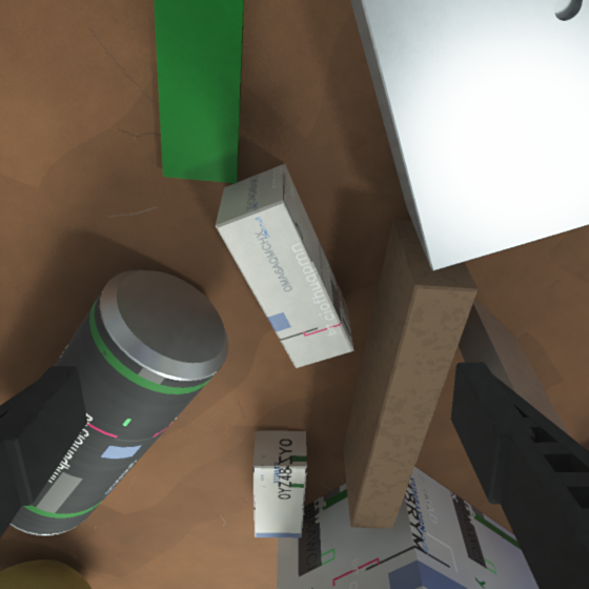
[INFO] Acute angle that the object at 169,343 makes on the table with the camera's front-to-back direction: 37°
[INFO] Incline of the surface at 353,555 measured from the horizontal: 90°
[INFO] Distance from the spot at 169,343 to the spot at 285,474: 11 centimeters
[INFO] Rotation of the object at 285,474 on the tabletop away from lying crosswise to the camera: 88°
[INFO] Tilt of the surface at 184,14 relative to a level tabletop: 0°
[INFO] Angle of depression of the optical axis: 54°
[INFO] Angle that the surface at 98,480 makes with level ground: 25°
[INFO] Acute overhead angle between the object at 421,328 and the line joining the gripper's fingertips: 84°
